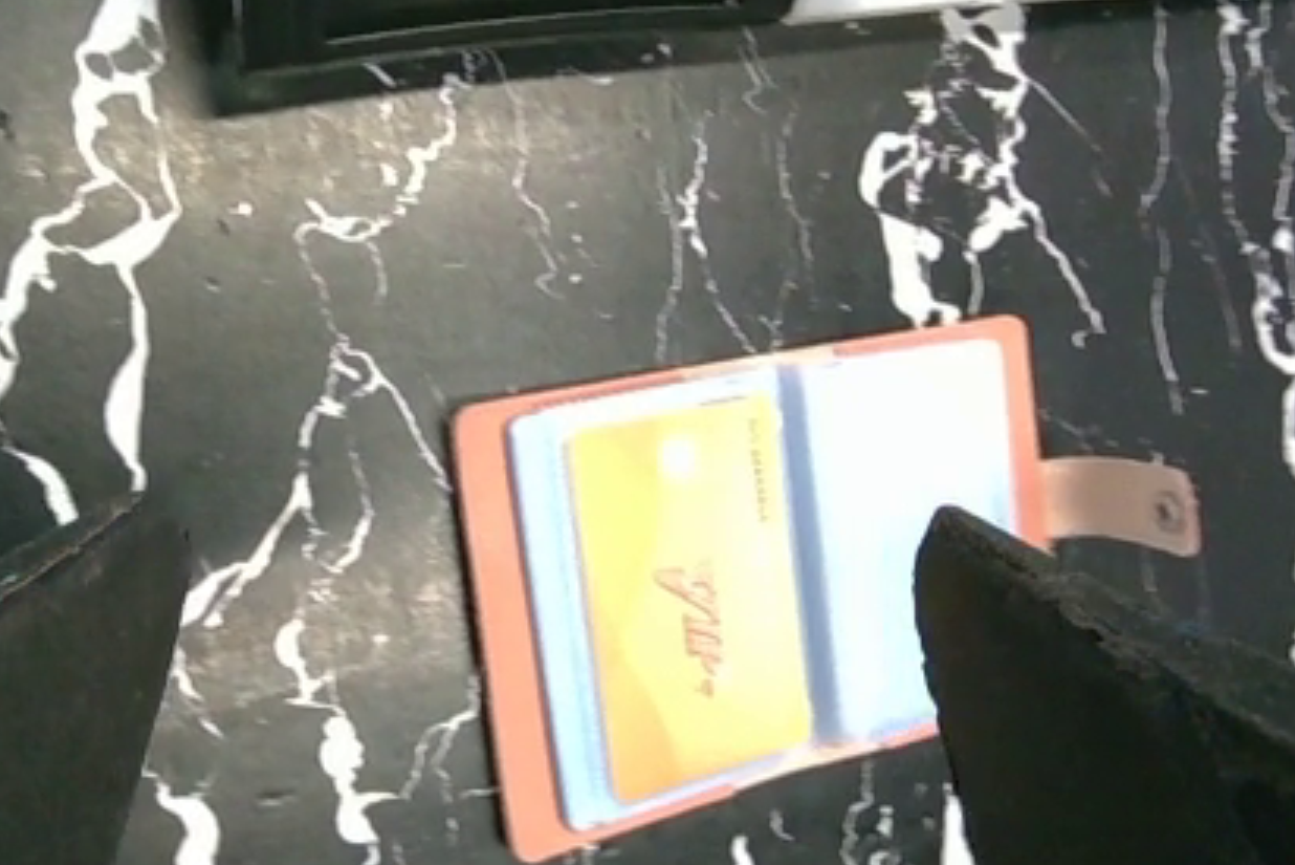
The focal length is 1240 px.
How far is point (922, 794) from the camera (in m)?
0.325
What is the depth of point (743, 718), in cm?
29.1
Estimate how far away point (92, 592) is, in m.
0.121
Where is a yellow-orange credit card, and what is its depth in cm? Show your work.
Location: (683, 520)
Edge pixels: (668, 414), (719, 773)
Apparent size = sqrt((719 - 668)^2 + (773 - 414)^2) = 363 px
True size: about 8.5 cm
Distance = focal length * true size / apparent size = 1240 * 8.5 / 363 = 29.0 cm
